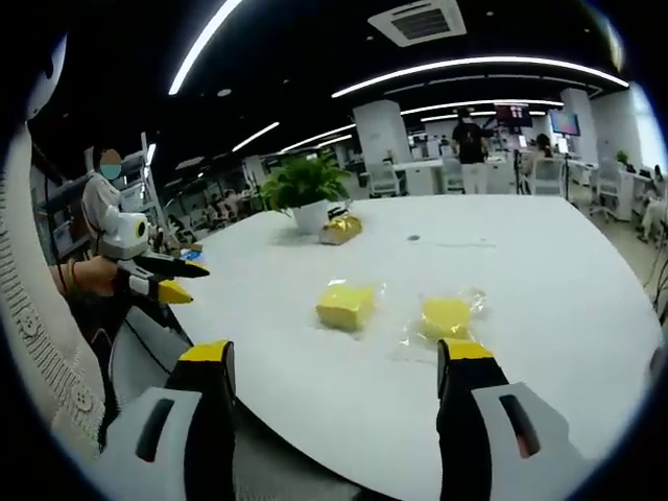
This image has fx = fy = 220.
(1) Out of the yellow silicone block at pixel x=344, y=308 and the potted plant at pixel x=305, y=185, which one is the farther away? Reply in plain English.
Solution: Of the pair the yellow silicone block at pixel x=344, y=308 and the potted plant at pixel x=305, y=185, the one farther out is the potted plant.
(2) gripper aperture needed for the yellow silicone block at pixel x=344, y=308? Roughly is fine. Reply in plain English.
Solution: The estimated width of the yellow silicone block at pixel x=344, y=308 is 10 cm.
